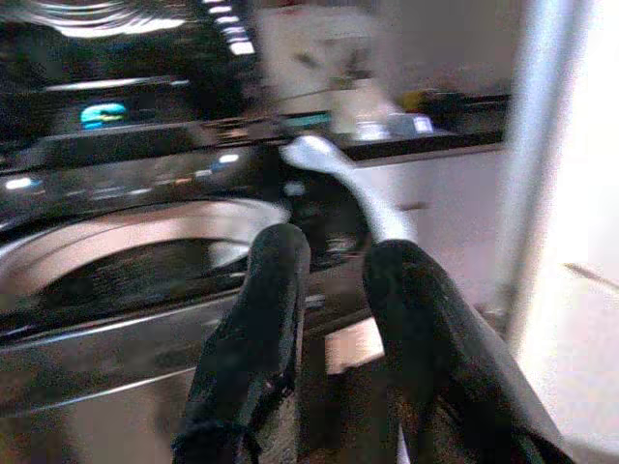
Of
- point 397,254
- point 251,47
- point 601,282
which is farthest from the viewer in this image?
point 251,47

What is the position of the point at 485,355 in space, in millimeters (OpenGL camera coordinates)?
(28, -20, -62)

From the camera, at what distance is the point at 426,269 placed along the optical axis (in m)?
0.08

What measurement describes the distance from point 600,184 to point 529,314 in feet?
0.34

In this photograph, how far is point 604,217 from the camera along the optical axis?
0.753 feet

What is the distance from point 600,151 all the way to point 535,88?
0.185ft

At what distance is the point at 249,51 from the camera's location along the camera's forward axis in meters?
0.59

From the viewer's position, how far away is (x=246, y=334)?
6.3 centimetres

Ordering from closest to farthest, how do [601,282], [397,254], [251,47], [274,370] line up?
[274,370], [397,254], [601,282], [251,47]

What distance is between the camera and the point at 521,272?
27.8cm

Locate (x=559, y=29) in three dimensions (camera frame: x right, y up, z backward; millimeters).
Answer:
(146, 116, -228)

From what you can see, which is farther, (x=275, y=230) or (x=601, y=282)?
(x=601, y=282)

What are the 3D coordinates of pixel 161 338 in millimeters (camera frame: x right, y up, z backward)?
(-109, -82, -286)

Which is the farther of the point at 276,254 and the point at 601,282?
the point at 601,282

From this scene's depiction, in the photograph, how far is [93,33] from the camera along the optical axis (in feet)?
1.78

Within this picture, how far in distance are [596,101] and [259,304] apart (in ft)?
0.81

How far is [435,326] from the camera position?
6.7 centimetres

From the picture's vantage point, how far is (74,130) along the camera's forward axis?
1.923 ft

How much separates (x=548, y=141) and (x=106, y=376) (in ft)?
1.11

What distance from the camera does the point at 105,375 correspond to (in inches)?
10.92

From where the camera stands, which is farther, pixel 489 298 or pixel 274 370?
pixel 489 298

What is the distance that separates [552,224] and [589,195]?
1.12 inches

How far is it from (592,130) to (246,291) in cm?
24.2
